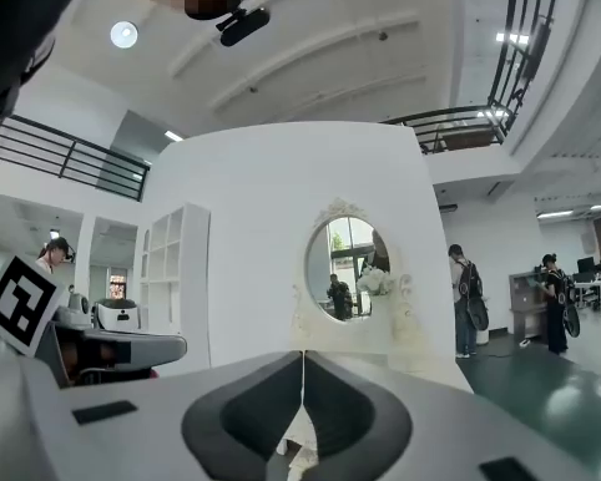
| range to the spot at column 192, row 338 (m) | 1.200 |
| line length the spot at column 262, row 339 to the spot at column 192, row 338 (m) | 0.622 |
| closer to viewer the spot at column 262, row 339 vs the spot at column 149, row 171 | spot at column 262, row 339 |
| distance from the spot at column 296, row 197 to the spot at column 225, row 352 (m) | 1.190 |
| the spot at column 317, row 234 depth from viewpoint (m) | 1.047 |
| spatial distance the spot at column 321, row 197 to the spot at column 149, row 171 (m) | 4.052 |
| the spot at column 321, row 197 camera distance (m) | 1.066 |
